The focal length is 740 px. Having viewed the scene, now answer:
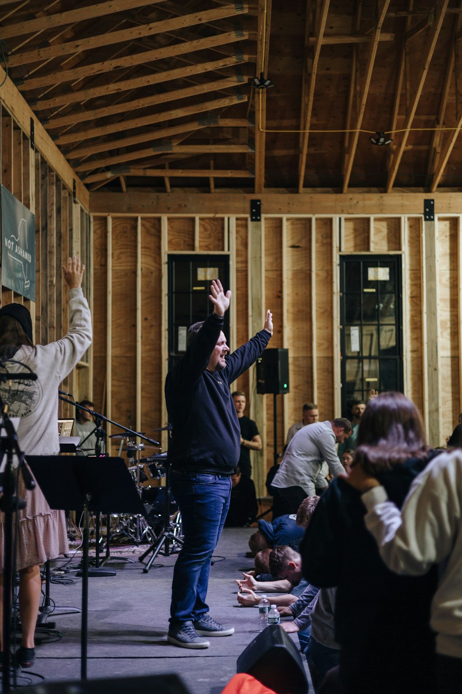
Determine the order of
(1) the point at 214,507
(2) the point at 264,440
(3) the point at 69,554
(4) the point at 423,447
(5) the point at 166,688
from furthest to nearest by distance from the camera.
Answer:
(2) the point at 264,440 > (3) the point at 69,554 > (1) the point at 214,507 > (4) the point at 423,447 > (5) the point at 166,688

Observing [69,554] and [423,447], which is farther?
[69,554]

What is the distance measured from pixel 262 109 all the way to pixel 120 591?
20.3 ft

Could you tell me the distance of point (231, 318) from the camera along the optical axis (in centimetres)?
1044

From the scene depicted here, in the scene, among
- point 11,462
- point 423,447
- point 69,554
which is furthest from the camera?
point 69,554

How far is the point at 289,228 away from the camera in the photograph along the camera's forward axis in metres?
10.8

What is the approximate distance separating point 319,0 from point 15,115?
135 inches

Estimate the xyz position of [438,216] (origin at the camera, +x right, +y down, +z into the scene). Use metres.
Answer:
(3.01, -1.89, 10.73)

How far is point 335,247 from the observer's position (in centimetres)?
1066

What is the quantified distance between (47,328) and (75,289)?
4.96 m

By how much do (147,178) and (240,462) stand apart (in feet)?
14.8

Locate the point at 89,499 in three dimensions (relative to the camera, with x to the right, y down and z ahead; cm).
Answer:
(-59, 64, 308)

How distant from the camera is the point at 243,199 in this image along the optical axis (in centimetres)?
1077

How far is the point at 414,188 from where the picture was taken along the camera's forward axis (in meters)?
11.0

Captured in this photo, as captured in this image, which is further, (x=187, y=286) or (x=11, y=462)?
(x=187, y=286)

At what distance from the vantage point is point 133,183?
1103 centimetres

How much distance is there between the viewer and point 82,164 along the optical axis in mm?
9812

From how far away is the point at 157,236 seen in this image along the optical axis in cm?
1068

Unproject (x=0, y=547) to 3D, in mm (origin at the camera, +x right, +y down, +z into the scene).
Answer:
(-1136, 986, 3639)

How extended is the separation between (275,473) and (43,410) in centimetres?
578

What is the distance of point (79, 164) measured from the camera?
976cm

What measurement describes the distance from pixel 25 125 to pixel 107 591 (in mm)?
4682
